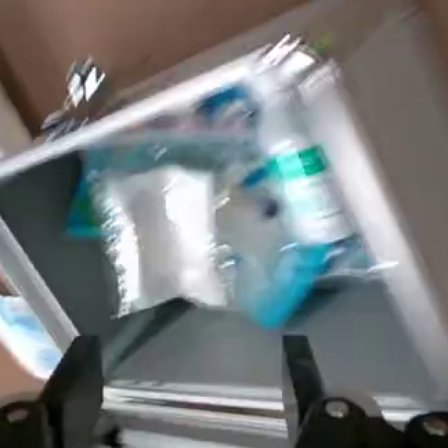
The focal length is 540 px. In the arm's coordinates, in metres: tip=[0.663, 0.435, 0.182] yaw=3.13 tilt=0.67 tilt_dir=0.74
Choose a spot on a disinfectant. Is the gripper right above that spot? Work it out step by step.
Disinfectant: pixel (311, 191)
Going straight down, the gripper lands at: (374, 113)
Gap right in the picture ~ -0.012 m
Gap up in the picture ~ -0.021 m
Picture right, in the arm's axes = (cos(yaw), sin(yaw)) = (cos(3.13), sin(3.13)) = (-1.000, 0.012)
Picture up, in the arm's axes = (-sin(yaw), cos(yaw)) = (-0.012, -1.000)
Move = gap right * picture right + gap up * picture up = -0.012 * (-1.000, 0.012) + (-0.021) * (-0.012, -1.000) = (0.012, 0.021) m
Target = tip + move = (0.663, 0.435) + (0.012, 0.021) = (0.675, 0.456) m
Distance to move = sqrt(0.012**2 + 0.021**2) = 0.024 m
Lined up (within 0.02 m)? 0.024 >= 0.02, so no
